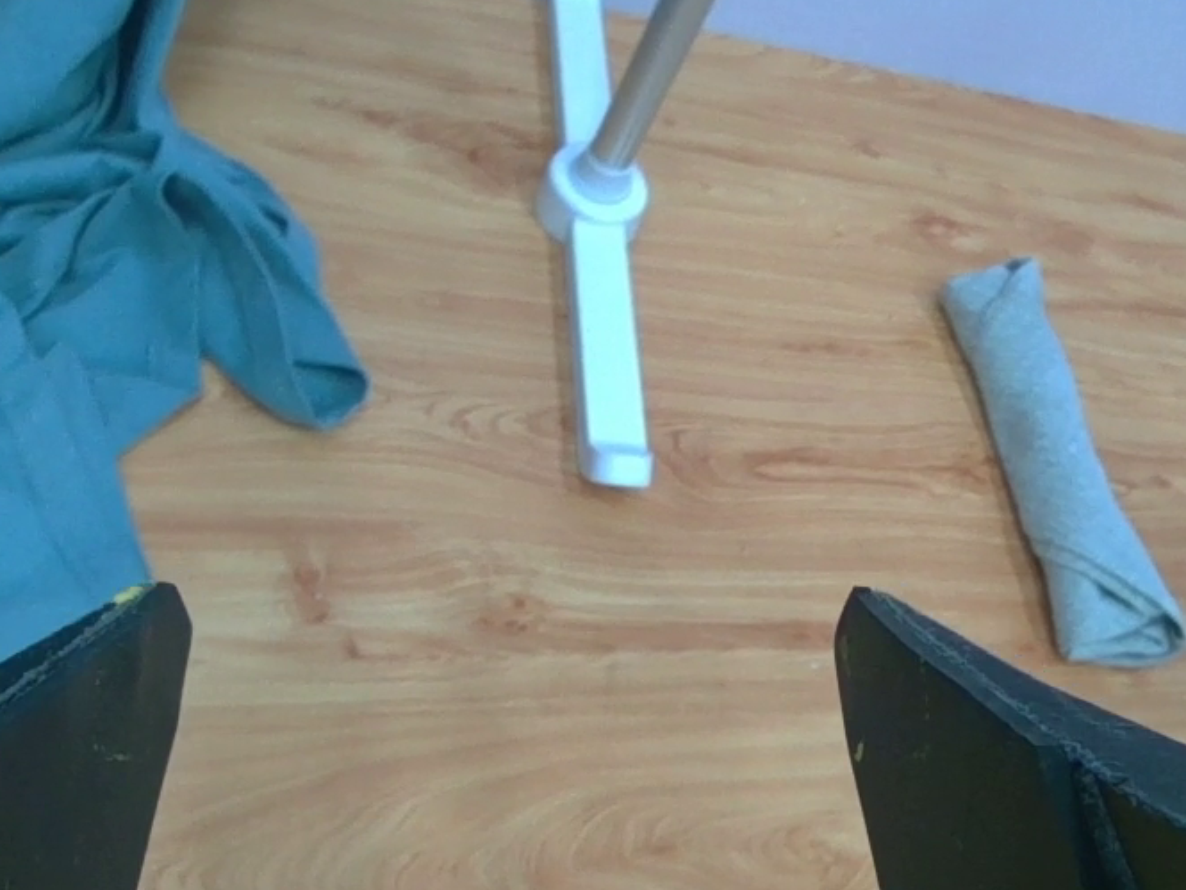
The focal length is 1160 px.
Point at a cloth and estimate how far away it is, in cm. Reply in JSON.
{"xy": [1122, 630], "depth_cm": 57.3}
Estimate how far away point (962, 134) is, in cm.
81.6
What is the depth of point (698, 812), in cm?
48.5
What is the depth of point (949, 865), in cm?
11.0
